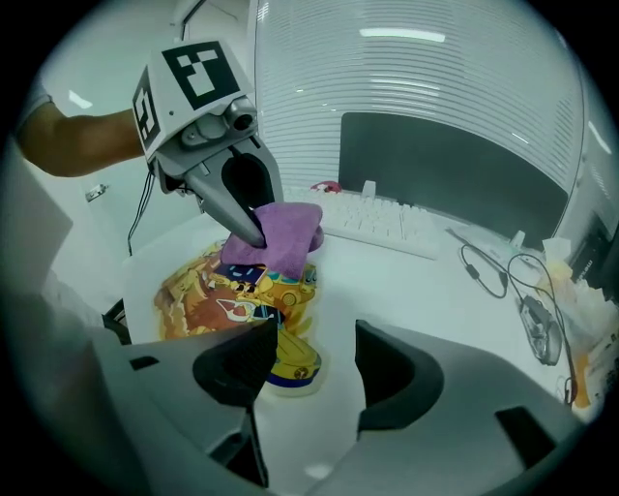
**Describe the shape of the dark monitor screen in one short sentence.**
The monitor screen is a wide, flat rectangle.

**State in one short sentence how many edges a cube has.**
A cube has twelve edges.

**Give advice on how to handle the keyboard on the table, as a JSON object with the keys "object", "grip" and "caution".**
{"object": "keyboard", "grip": "hold it by its edges", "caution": "avoid pressing the keys"}

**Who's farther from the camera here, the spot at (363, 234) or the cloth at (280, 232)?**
The spot at (363, 234)

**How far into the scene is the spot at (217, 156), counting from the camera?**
10.3 cm

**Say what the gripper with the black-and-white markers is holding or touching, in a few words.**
A purple cloth.

